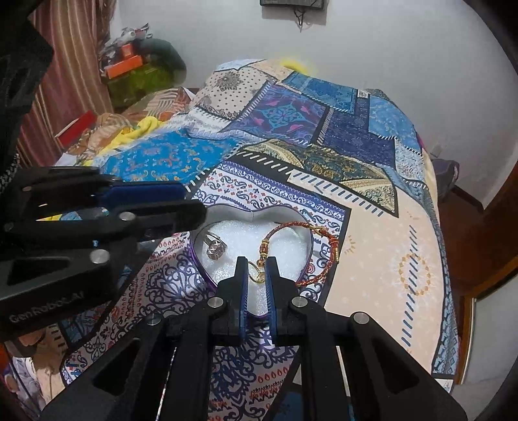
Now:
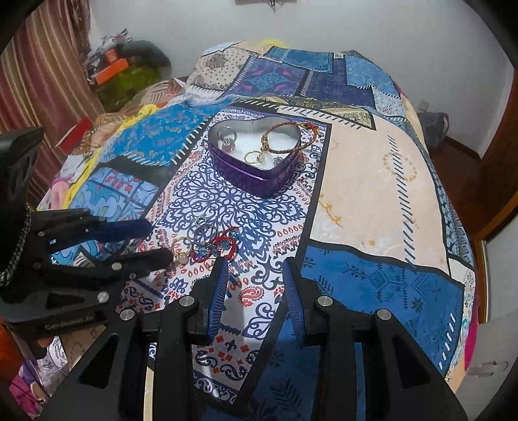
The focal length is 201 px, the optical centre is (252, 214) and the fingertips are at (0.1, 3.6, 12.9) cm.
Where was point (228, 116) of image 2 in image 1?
[225, 180]
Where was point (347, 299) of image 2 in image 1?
out of view
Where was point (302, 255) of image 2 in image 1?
[278, 402]
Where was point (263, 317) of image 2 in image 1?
out of view
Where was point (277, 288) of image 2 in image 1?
out of view
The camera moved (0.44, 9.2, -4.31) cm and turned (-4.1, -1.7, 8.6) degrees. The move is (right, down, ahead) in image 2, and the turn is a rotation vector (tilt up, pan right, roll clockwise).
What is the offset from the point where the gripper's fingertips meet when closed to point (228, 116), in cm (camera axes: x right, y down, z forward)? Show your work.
Match in image 1: (225, 180)
Lens distortion: too large to triangulate
Depth by eye: about 27.3 cm
Right of the camera: about -3.6 cm
Down from the camera: about -14.6 cm
From the fingertips = (right, down, depth) - fingertips = (-3.6, -14.6, 27.3) - (0.1, 3.6, 12.9) = (-3.7, -18.2, 14.4) cm
Between the fingers? no
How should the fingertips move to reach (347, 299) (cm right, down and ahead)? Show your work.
Match in image 1: out of view, so can't triangulate
Depth by eye: about 11.6 cm
Right of the camera: about 6.4 cm
Down from the camera: about 5.8 cm
From the fingertips = (right, down, depth) - fingertips = (6.4, 5.8, 11.6) - (0.1, 3.6, 12.9) = (6.3, 2.2, -1.3) cm
Between the fingers? no
